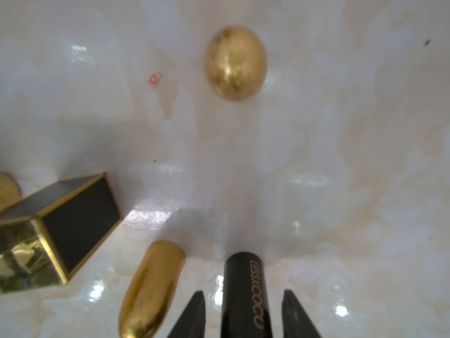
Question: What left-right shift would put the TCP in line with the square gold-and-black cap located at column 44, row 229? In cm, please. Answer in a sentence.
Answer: Centering the tool tip on the square gold-and-black cap located at column 44, row 229 calls for a sideways translation of 5.9 centimetres left.

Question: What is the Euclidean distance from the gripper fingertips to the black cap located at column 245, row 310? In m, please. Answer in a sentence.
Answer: The black cap located at column 245, row 310 sits 0.013 metres from the gripper's fingertips.

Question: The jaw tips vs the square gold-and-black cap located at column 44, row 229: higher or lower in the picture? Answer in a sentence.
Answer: In the picture, the jaw tips appear lower than the square gold-and-black cap located at column 44, row 229.

